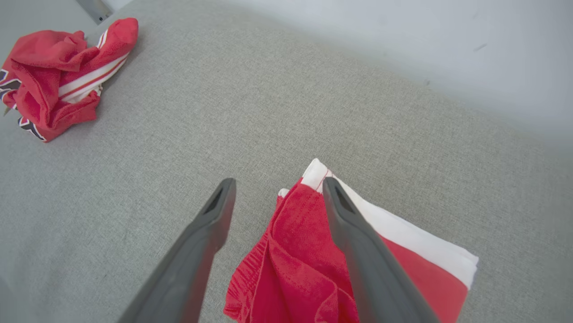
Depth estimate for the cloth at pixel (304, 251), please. 5.4 inches
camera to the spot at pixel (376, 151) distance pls 8.7 inches
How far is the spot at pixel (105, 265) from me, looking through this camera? 8.0 inches
